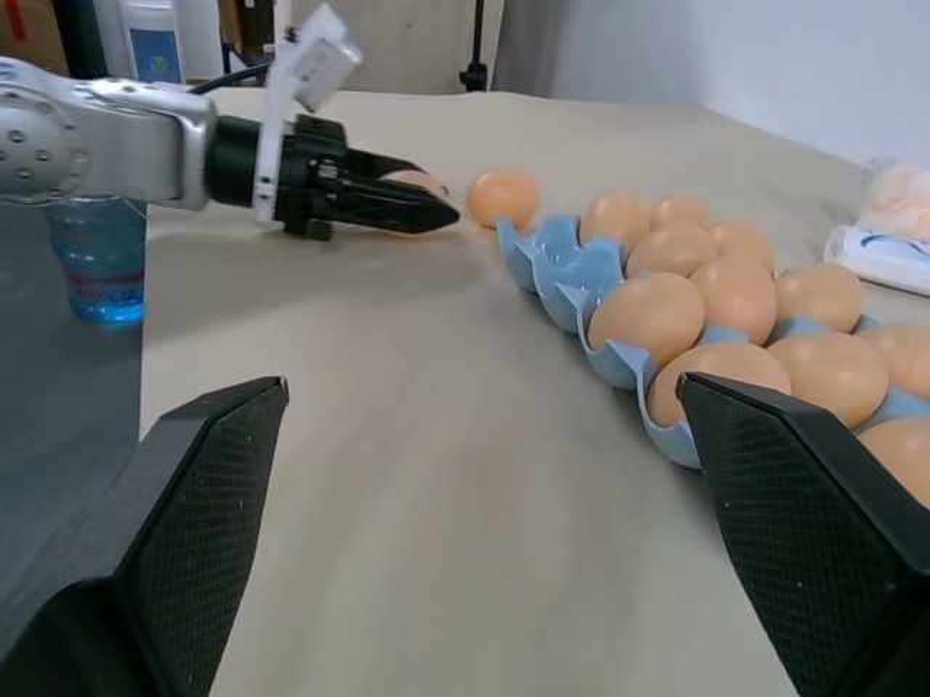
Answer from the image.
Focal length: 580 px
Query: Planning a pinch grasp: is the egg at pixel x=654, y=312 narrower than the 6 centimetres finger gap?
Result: Yes
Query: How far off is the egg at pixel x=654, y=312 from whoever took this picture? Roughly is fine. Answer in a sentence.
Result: The camera sees the egg at pixel x=654, y=312 at a depth of 23 centimetres.
